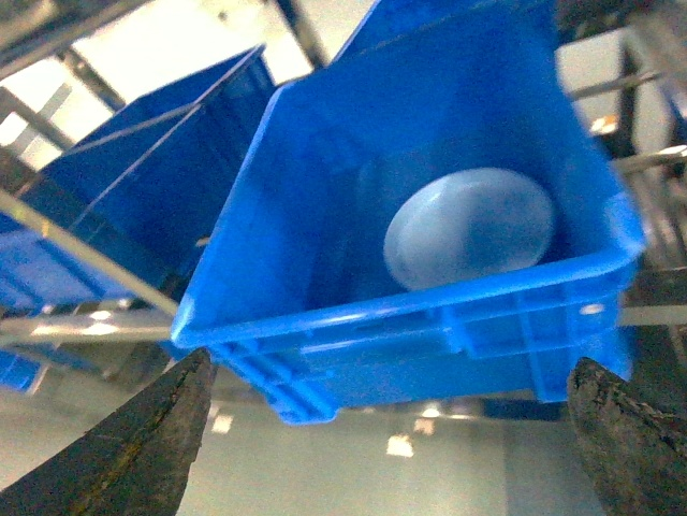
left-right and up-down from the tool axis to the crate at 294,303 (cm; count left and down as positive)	[8, 21]
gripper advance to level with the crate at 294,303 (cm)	33
